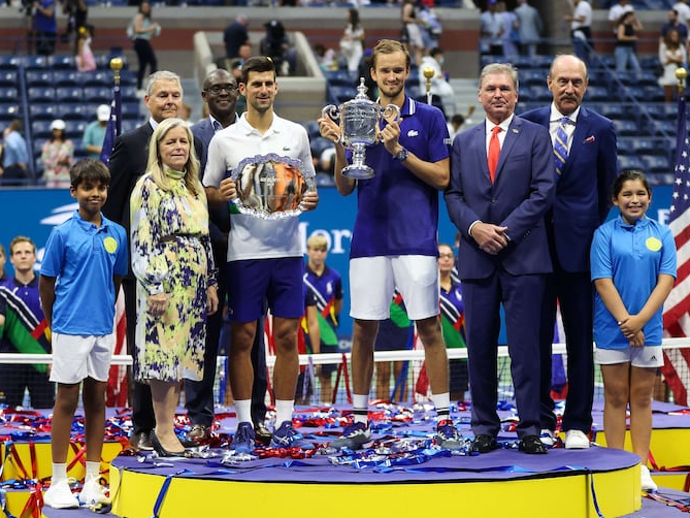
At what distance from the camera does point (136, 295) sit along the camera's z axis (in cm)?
818

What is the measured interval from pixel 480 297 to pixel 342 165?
45.6 inches

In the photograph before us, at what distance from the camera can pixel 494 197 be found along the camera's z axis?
26.1 feet

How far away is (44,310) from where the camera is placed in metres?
7.98

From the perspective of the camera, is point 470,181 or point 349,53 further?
point 349,53

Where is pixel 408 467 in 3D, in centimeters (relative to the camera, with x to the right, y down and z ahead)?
(36, 116, 736)

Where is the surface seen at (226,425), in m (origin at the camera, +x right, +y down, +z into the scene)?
(-0.87, 1.22, 9.68)

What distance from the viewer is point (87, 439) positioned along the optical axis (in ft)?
26.5

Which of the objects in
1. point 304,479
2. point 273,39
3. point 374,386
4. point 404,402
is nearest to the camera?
point 304,479

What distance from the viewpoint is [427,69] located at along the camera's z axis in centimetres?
1011

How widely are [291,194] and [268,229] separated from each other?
33 centimetres

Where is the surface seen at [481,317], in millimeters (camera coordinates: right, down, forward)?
(820, 351, 7975)

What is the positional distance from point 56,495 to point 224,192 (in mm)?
2067

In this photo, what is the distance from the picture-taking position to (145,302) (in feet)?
25.7

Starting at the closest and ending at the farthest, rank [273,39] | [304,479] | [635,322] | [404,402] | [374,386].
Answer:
[304,479]
[635,322]
[404,402]
[374,386]
[273,39]

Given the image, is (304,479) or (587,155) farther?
(587,155)

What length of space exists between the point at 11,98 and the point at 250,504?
54.7ft

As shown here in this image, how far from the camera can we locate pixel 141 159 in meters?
8.61

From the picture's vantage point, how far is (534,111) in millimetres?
8514

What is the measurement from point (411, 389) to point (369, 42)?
1379cm

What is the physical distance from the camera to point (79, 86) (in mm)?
22927

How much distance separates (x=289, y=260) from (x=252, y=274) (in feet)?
0.85

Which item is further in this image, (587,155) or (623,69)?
(623,69)
